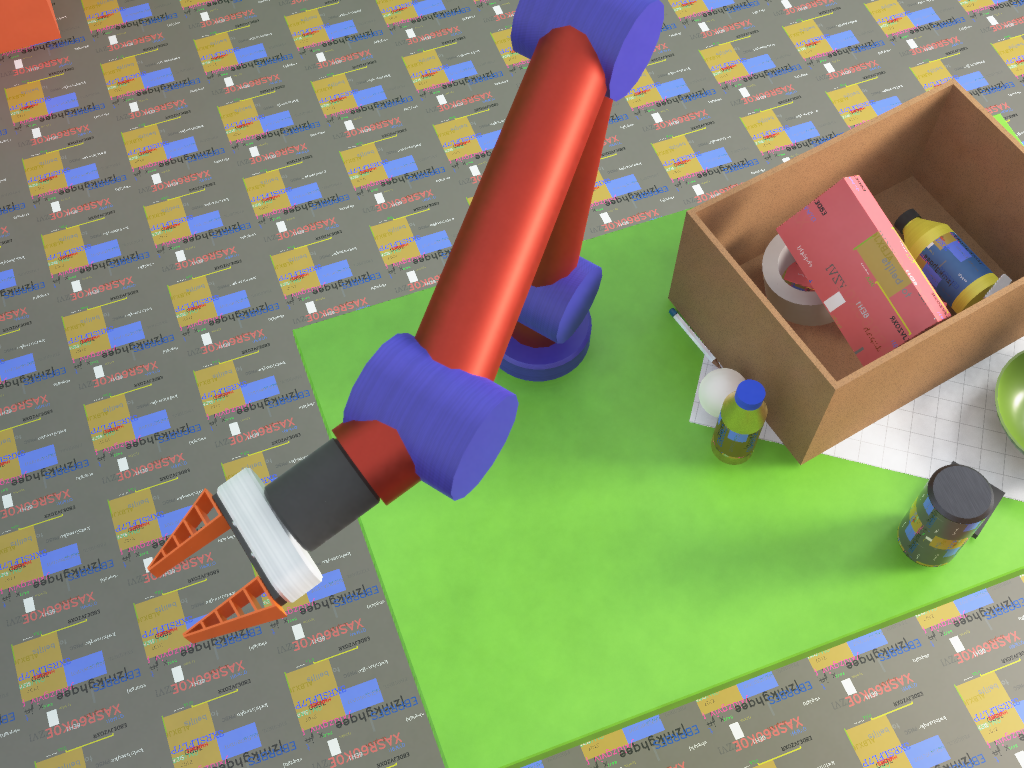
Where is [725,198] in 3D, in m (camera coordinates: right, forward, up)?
(0.234, 1.423, 0.203)

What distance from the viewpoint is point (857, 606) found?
1369 millimetres

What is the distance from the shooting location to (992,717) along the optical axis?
204.9 centimetres

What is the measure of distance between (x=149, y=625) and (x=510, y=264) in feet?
4.277

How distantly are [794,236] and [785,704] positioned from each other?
928 mm

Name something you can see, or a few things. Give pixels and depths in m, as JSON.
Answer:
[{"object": "bottle", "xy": [740, 423], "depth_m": 1.373}, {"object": "pencil", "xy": [694, 337], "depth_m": 1.524}]

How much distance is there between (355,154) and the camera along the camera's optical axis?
2.599 metres

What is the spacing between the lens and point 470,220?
106.9 cm

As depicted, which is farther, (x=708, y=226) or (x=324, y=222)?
(x=324, y=222)

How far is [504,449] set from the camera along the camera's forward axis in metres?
1.456

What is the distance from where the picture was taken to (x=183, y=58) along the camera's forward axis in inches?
107.12

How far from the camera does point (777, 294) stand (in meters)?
1.465

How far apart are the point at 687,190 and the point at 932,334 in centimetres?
127.4

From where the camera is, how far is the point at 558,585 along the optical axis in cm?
137.6

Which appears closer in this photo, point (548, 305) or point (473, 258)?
point (473, 258)

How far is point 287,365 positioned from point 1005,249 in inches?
50.42

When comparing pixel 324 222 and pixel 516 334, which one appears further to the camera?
pixel 324 222

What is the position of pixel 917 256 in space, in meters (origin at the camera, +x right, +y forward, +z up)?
(0.481, 1.544, 0.151)
